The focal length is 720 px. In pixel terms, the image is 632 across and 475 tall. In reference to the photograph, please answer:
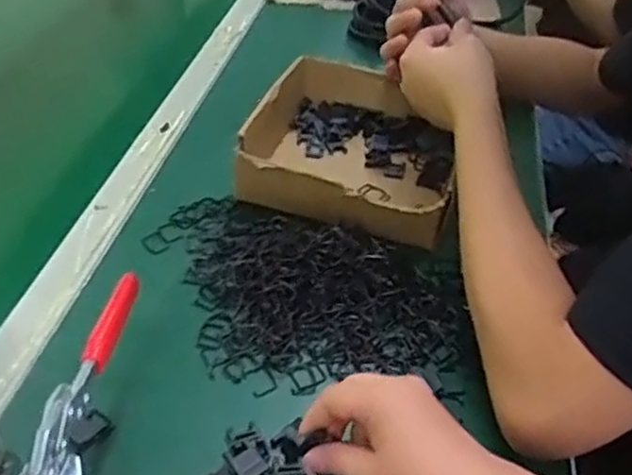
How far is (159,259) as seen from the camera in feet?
2.058

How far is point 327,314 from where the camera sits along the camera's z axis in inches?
22.60

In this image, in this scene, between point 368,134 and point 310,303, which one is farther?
point 368,134

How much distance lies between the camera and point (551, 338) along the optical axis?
0.466 metres

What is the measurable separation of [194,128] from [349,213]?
0.222 metres

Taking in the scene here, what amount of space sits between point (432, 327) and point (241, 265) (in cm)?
16.4

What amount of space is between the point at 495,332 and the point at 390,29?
321 mm

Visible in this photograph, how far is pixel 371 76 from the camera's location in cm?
78.2

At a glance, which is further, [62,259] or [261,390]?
[62,259]

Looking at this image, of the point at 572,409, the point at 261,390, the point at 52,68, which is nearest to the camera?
the point at 572,409

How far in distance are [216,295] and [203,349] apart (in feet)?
0.179

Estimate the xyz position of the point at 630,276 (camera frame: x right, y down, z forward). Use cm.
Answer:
(22.0, 2.7, 50.6)

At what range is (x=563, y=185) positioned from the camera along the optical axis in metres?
1.146

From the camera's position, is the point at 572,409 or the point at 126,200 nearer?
the point at 572,409

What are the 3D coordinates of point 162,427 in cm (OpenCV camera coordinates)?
(-10.7, 13.2, 50.3)

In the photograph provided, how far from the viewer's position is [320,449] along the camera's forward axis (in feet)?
1.459

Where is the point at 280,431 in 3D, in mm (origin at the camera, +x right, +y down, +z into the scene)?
(-24, 133, 498)

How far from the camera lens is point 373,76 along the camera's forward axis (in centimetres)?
78.1

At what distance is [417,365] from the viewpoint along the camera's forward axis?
55.5cm

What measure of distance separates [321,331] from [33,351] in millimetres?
216

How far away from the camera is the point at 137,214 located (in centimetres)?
66.0

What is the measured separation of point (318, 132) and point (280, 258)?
0.723ft

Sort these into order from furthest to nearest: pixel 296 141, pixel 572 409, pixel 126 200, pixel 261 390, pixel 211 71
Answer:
1. pixel 211 71
2. pixel 296 141
3. pixel 126 200
4. pixel 261 390
5. pixel 572 409
